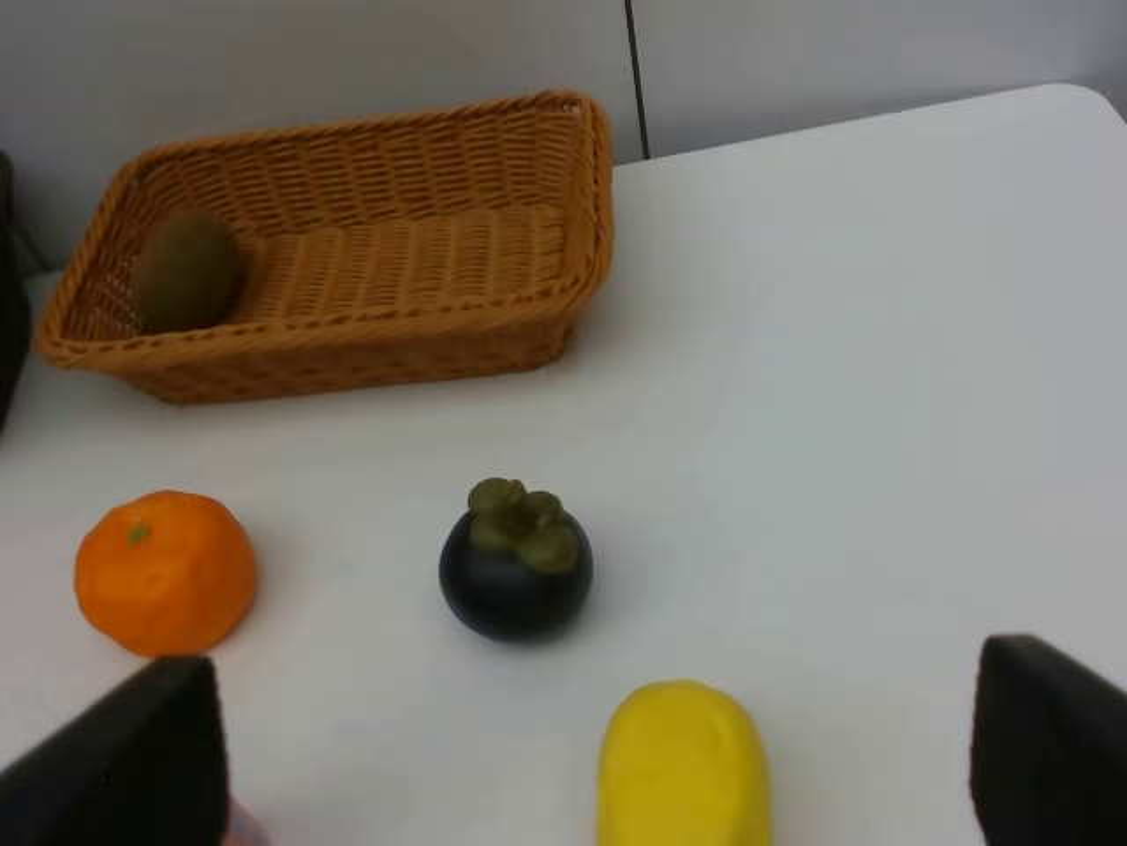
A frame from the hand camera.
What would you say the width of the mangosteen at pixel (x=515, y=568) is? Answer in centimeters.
approximately 5.9 cm
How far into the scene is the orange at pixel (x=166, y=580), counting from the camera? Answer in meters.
approximately 0.439 m
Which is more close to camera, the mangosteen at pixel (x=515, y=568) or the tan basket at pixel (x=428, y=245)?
the mangosteen
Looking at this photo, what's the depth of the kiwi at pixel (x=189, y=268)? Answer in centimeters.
approximately 60.5 cm
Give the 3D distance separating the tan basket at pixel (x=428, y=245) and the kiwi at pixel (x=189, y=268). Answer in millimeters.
approximately 141 mm
